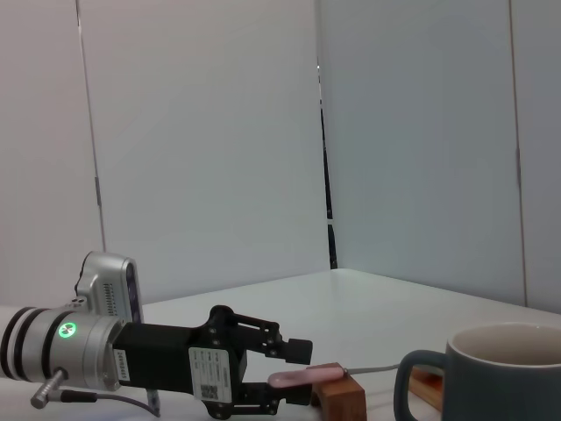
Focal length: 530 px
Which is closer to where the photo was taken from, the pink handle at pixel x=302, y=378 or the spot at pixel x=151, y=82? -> Should be the pink handle at pixel x=302, y=378.
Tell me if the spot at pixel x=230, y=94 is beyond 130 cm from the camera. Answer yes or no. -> no
